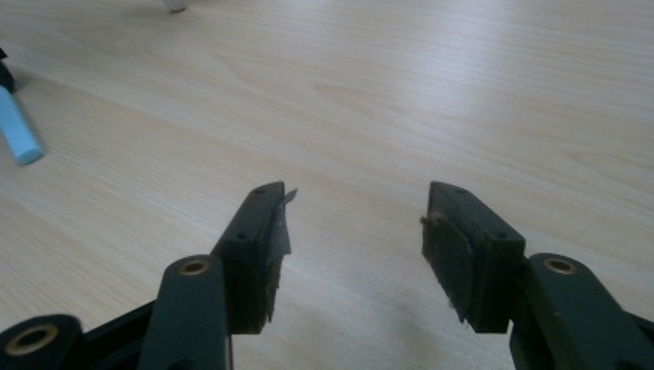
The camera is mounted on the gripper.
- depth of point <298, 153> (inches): 7.0
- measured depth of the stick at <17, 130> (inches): 7.6
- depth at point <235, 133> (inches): 7.5
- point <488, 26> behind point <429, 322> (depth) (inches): 4.9
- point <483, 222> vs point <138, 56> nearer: point <483, 222>
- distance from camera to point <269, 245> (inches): 3.0
